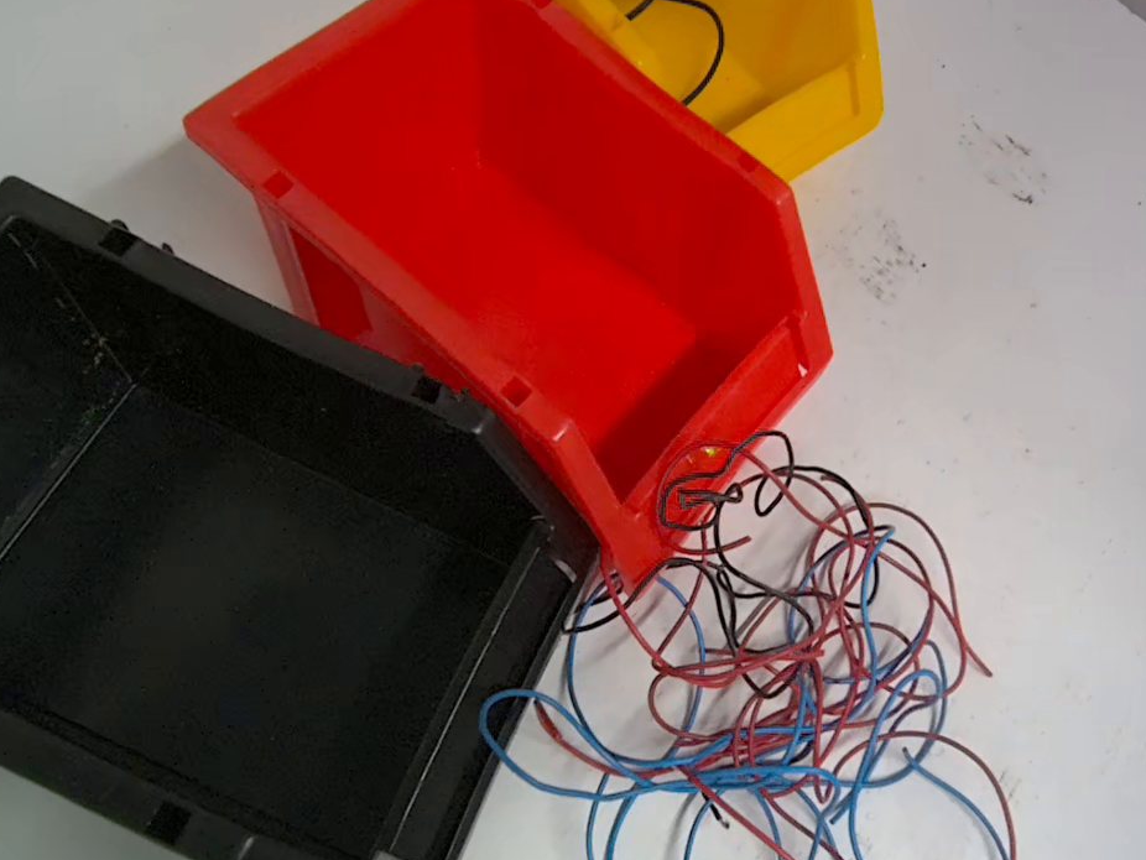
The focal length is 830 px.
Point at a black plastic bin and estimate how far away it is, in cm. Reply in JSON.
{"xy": [113, 522], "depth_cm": 26.7}
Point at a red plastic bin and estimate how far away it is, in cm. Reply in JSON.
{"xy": [526, 229], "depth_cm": 33.8}
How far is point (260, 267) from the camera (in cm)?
31.1
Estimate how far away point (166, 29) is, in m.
0.34
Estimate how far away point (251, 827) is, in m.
0.19
